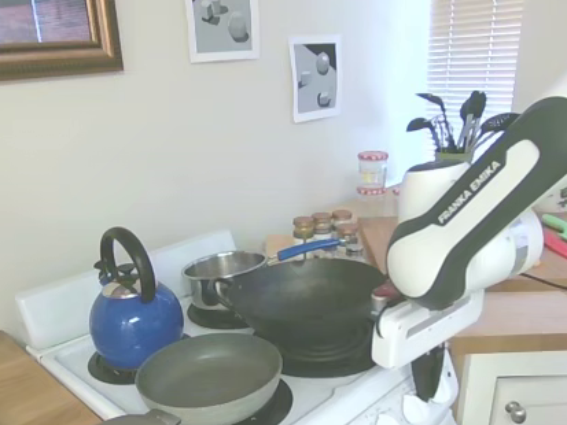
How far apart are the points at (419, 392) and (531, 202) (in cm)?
40.8
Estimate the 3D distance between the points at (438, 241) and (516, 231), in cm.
10.5
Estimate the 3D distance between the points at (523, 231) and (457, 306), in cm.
19.9
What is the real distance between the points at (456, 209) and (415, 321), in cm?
22.8
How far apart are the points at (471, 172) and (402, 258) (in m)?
0.114
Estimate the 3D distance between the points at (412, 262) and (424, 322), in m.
0.190
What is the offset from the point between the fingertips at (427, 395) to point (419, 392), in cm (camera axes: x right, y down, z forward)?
-1.2, -0.4, -0.1
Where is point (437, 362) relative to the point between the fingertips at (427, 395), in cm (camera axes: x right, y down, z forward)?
0.3, -5.3, -3.0
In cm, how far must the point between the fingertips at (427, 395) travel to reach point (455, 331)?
11.0
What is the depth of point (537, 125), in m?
0.430
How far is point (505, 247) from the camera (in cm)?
56.0
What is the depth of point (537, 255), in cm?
58.6
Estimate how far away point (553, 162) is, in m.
0.426
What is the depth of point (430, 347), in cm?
73.4
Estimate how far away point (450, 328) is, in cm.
74.8
